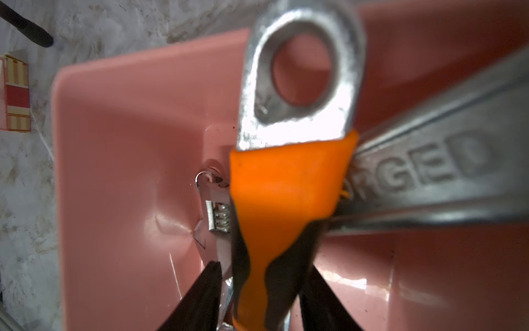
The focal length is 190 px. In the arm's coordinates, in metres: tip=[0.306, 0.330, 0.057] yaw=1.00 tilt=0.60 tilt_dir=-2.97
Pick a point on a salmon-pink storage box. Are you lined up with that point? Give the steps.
Salmon-pink storage box: pixel (114, 143)
Where the gripper would land, going straight down: (261, 270)
Gap right in the picture ≈ -0.064 m
Gap up in the picture ≈ 0.060 m
Picture right, in the arm's axes = (cos(yaw), sin(yaw)) = (cos(1.00), sin(1.00)) = (0.540, 0.841)
Picture up, in the arm's axes = (-sin(yaw), cos(yaw)) = (-0.841, 0.540)
Move = gap right * picture right + gap up * picture up = -0.064 * (0.540, 0.841) + 0.060 * (-0.841, 0.540) = (-0.085, -0.021) m
Target = tip + move = (0.306, 0.330) + (-0.085, -0.021) = (0.221, 0.309) m
Length of the move = sqrt((-0.085)^2 + (-0.021)^2) = 0.088 m
Lined up (within 0.02 m)? 0.088 >= 0.02, so no
